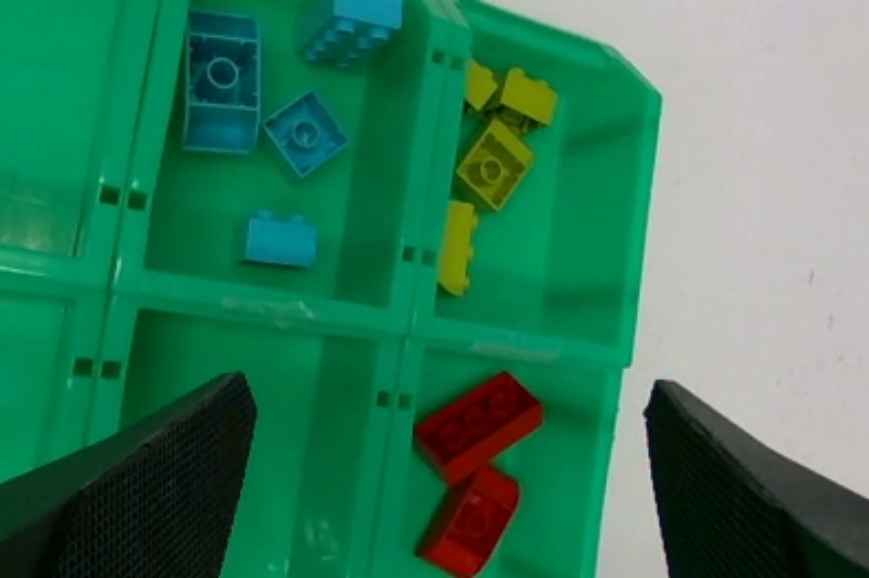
1. Give your best guess for how wide the blue lego at (303, 129) is. Give it in centimeters.
Around 3.0 cm.
2. Which is nearer to the camera, would you say: the green tray at (9, 272) or the blue lego at (303, 129)?
The green tray.
